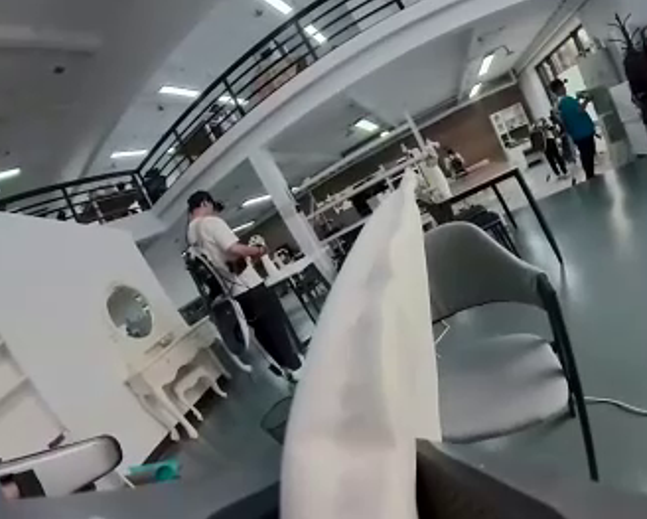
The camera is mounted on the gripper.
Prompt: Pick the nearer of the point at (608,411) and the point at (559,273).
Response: The point at (608,411).

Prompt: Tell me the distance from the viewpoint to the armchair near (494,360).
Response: ~65 cm.

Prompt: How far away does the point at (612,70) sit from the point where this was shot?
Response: ~245 cm.

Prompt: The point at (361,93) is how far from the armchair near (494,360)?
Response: ~473 cm.

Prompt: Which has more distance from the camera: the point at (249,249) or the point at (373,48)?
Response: The point at (373,48).

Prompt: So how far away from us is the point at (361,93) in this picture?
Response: ~442 cm.

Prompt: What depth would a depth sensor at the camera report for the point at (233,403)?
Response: ~262 cm.

